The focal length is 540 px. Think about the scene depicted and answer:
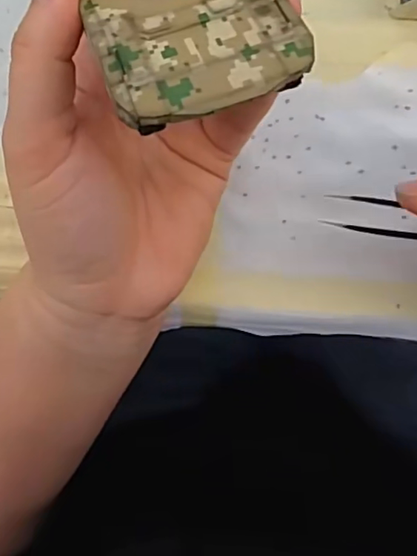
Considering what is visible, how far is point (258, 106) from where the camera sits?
0.568 feet

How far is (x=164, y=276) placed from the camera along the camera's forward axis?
19.2 centimetres

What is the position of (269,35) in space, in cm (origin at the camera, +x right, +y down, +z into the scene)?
(1.5, -5.8, 12.5)

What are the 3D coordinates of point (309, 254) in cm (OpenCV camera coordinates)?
(4.0, -1.2, 23.7)

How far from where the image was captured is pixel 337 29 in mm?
221

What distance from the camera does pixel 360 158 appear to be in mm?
231

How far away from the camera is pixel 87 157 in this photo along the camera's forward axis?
15.8 centimetres

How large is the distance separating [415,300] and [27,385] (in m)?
0.154

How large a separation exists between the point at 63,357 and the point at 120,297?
0.038 m

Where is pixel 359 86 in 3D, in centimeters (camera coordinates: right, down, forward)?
(6.3, -8.0, 22.5)

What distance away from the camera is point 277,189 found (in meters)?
0.231

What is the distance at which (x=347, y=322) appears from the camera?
0.248 metres

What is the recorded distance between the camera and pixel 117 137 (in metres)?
0.187

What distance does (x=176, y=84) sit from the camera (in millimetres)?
120
